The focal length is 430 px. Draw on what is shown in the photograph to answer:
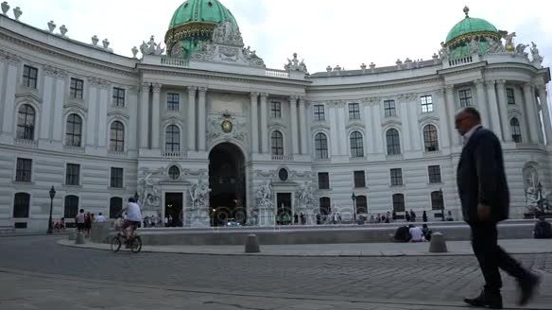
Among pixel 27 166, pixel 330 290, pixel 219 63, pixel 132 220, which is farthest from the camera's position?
pixel 219 63

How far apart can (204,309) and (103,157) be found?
41281 millimetres

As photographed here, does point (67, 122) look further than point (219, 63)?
No

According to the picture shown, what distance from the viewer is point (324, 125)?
54.5 metres

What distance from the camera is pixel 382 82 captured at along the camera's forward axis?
53827mm

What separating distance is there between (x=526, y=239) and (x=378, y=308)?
18592 mm

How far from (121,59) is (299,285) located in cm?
4448

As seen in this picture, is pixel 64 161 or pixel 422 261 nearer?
pixel 422 261

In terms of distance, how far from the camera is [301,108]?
53.3 metres

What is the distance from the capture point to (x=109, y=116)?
147 feet

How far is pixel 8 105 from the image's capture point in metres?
37.1

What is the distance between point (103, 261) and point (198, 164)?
112 ft

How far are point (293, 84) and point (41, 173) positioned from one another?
29100mm

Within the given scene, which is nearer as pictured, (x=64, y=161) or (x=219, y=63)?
(x=64, y=161)

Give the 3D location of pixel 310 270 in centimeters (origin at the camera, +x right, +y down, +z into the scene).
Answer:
(80, 268, 1003)

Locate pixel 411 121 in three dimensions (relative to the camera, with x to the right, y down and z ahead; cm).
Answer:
(1646, -408, 5278)

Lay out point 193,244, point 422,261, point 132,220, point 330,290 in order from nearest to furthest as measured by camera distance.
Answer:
point 330,290 → point 422,261 → point 132,220 → point 193,244

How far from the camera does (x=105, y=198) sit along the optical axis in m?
42.6

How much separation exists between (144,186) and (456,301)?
40.9 m

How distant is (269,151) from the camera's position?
50.7m

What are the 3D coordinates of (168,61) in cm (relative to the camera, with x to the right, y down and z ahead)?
(-1196, -1038, 4826)

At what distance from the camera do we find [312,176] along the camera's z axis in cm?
5202

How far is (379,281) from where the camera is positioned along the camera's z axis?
8024 millimetres
